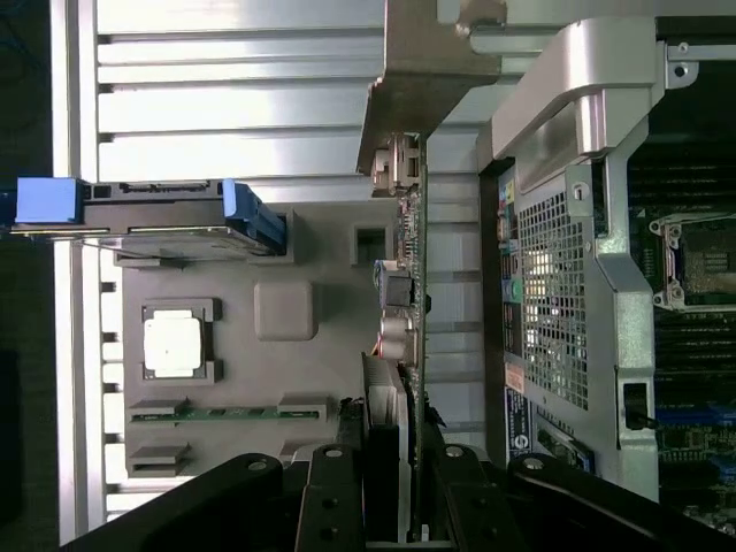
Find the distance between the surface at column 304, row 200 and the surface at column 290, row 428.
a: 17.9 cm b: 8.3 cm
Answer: a
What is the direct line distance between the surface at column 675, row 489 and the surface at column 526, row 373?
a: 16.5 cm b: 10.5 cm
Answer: a
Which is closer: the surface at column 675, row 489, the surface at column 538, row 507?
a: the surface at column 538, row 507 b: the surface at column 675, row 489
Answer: a
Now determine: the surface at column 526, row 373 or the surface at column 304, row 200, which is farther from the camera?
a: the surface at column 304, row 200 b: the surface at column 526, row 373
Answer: a
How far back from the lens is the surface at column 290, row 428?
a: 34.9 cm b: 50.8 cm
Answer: a
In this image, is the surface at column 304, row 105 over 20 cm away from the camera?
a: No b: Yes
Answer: b
